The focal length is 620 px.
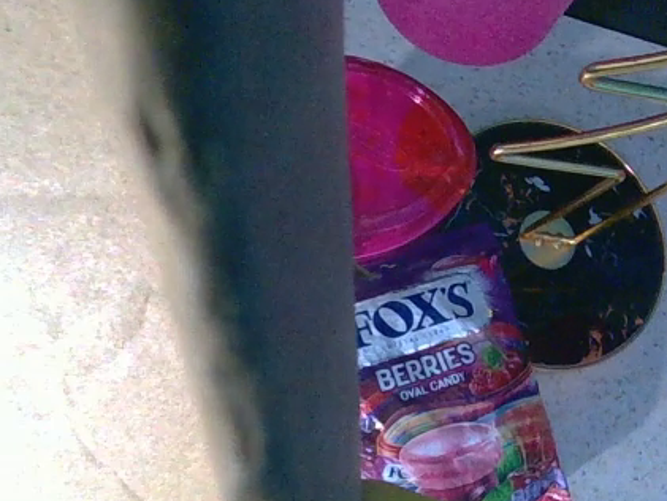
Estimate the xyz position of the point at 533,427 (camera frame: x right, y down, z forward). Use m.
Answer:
(0.104, 0.092, 0.317)

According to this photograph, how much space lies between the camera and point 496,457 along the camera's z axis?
0.308 m

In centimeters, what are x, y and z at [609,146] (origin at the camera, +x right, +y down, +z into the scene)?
(18.1, -6.8, 40.9)

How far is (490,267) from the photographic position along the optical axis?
34.4 centimetres

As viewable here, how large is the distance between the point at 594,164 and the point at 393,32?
153 millimetres

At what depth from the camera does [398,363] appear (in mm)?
314

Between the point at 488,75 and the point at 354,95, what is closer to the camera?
the point at 354,95

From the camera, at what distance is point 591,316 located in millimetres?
358

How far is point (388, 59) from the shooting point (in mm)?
406

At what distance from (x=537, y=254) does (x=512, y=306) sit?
0.042m

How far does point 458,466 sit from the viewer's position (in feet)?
1.000

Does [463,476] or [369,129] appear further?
[463,476]

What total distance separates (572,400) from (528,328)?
57mm

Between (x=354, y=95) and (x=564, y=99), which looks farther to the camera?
(x=564, y=99)

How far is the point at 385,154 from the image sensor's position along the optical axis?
27.1cm

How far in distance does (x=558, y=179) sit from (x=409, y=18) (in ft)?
0.591

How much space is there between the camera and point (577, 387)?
0.367 metres

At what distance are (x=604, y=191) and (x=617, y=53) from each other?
11.8cm

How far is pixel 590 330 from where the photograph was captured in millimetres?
356

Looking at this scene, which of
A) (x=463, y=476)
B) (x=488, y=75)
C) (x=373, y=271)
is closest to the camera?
(x=463, y=476)

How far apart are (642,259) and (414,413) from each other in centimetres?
17.7

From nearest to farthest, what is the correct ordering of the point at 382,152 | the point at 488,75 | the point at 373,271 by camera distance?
the point at 382,152
the point at 373,271
the point at 488,75

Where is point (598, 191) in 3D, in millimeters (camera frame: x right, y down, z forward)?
(155, -35, 365)
